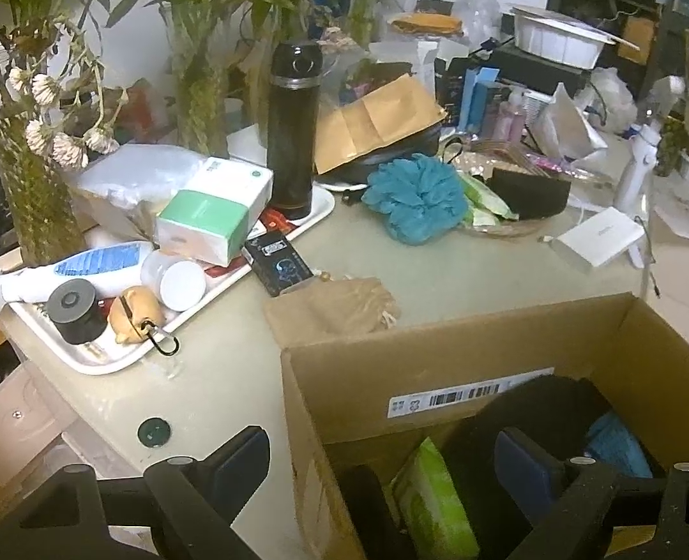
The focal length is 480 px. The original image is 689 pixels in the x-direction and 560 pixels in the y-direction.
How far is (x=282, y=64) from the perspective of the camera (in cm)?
50.1

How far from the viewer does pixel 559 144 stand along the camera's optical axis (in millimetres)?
809

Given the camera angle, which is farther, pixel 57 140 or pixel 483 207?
pixel 483 207

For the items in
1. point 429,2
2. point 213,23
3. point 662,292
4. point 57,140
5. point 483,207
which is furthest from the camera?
point 429,2

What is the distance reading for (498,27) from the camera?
103.2cm

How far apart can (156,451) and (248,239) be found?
26.1 centimetres

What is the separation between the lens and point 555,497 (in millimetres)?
86

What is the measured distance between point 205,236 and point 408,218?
24.3cm

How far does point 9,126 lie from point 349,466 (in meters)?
0.452

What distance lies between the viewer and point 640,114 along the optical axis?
3.639 feet

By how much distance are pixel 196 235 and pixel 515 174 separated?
1.494 ft

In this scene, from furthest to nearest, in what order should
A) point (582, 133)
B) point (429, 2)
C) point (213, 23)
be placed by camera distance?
point (429, 2)
point (582, 133)
point (213, 23)

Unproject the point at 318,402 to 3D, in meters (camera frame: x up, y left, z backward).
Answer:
(-0.067, 0.015, -0.255)

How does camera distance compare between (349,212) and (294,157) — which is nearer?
(294,157)

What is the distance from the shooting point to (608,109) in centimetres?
105.8

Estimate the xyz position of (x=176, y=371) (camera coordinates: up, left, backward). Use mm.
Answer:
(-81, 156, -415)

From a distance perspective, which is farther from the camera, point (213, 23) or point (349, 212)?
point (349, 212)

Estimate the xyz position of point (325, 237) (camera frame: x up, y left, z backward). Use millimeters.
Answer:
(53, 24, -600)

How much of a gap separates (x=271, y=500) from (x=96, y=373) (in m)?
0.203

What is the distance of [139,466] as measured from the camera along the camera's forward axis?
0.339m

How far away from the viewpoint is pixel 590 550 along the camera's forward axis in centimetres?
5.7

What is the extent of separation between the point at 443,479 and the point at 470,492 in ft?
0.065

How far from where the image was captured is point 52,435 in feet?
2.309
